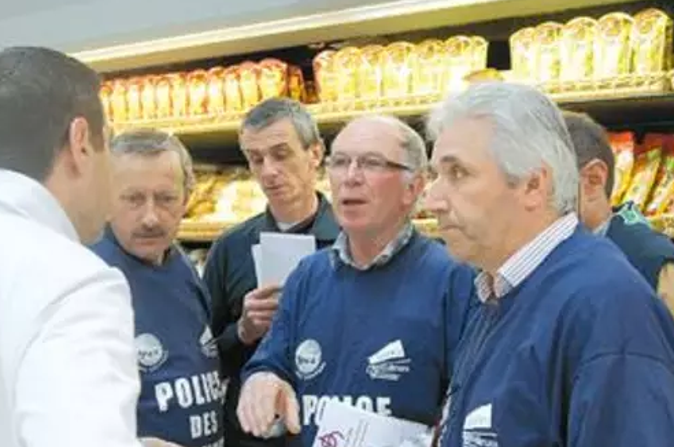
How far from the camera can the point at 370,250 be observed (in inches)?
91.3

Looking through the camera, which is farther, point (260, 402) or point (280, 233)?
point (280, 233)

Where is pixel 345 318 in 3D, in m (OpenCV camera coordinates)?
(0.02, 0.21, 2.25)

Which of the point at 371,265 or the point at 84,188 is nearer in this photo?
the point at 84,188

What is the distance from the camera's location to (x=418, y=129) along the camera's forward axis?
153 inches

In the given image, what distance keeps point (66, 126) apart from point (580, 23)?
2.25 metres

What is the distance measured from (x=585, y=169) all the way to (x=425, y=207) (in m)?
0.64

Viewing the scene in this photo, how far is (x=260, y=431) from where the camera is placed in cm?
210

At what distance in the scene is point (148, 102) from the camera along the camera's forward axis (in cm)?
442

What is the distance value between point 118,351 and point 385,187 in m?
1.19

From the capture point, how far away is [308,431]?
2253 millimetres

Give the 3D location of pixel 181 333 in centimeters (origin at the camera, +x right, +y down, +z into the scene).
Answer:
(-38, 27, 253)

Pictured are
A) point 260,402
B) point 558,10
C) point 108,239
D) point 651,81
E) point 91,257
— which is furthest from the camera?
point 558,10

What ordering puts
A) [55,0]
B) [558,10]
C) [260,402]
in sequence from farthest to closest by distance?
[55,0], [558,10], [260,402]

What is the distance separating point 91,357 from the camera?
1.18 metres

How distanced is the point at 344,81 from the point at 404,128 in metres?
1.41

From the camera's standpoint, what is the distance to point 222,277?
9.87ft

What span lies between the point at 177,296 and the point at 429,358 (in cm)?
74

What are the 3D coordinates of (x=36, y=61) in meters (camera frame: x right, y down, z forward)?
(-0.42, -0.23, 1.46)

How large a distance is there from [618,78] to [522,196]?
174cm

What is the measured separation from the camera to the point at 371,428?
79.8 inches

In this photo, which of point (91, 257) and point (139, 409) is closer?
point (91, 257)

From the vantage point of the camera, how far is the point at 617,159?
3.33 meters
